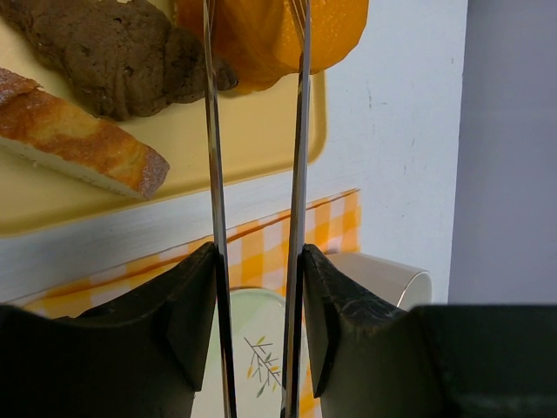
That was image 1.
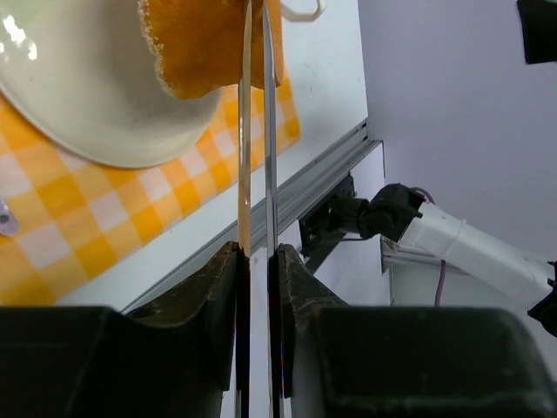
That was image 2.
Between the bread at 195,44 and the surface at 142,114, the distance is 0.10 metres.
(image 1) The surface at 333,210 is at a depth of 0.39 metres.
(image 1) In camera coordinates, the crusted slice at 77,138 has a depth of 0.15 metres.
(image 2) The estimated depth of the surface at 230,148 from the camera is 0.38 metres.
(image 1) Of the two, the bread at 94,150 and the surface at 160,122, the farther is the surface at 160,122.
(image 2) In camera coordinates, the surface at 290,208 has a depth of 0.51 metres.
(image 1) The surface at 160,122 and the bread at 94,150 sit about 0.10 metres from each other.
